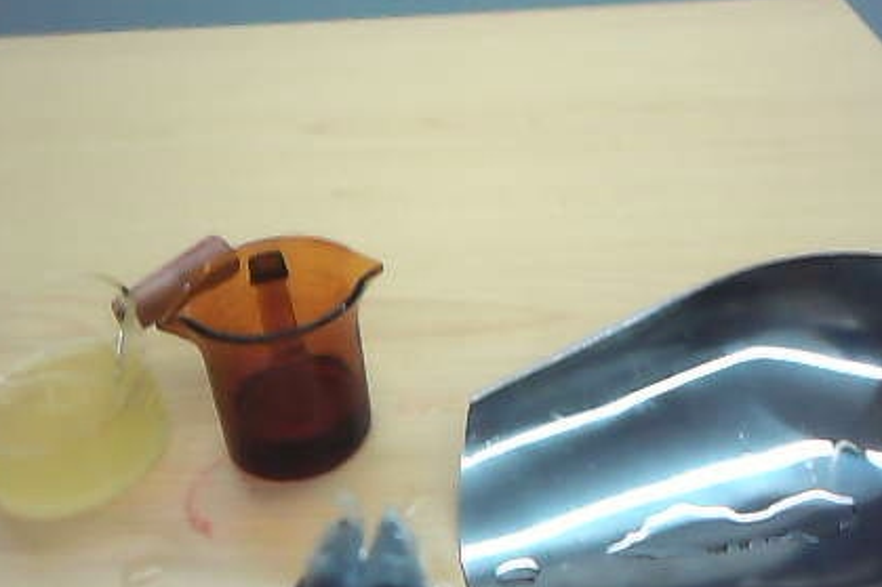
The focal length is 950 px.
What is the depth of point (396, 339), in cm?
37.6
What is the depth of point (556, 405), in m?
0.301
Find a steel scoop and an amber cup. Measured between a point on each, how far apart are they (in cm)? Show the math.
Steel scoop: pixel (788, 442), depth ≈ 28.7 cm
Amber cup: pixel (283, 356), depth ≈ 29.4 cm
Gap in the image plane ≈ 15.4 cm
Depth gap = 29.4 − 28.7 = 0.7 cm
Distance = √(gap in the image plane² + depth gap²) = √(15.4² + 0.7²) = 15.4 cm
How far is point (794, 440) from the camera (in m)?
0.287
